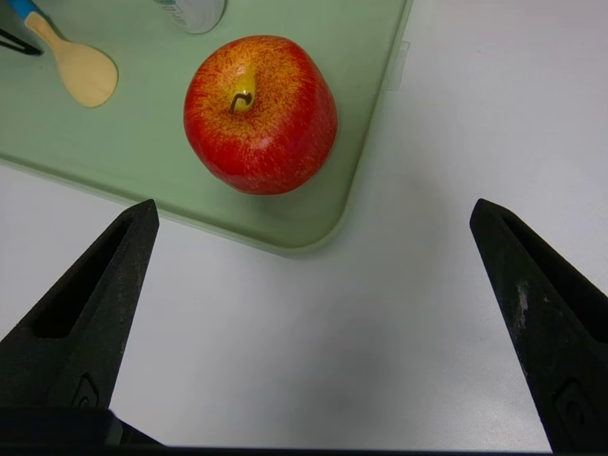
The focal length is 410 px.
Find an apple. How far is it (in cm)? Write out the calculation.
Position in the image: (259, 114)
Edge pixels: (213, 53), (308, 179)
Span in the image = √((308 − 213)² + (179 − 53)²) = 158 px
Actual span ≈ 7.9 cm
Depth = focal length × actual span ÷ span in the image = 410 × 7.9 ÷ 158 = 20.5 cm
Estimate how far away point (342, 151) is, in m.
0.245
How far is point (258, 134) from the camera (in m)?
0.186
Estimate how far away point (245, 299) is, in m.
0.257
